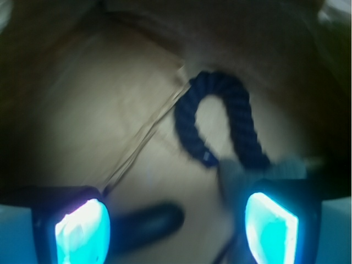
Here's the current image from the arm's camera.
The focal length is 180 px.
What distance is the dark oblong capsule at (148, 223) from the camera at?
1. 5 inches 2. 1 inch 3. 3 inches
1
does the surface at (198, 160) exceed 12 inches in distance from the camera
1. No 2. Yes
1
Looking at this photo, what's the depth of the surface at (71, 13)?
1. 5 inches 2. 3 inches 3. 9 inches 4. 7 inches
1
What distance is the surface at (224, 87) from the camera at?
1. 5 inches 2. 3 inches
1
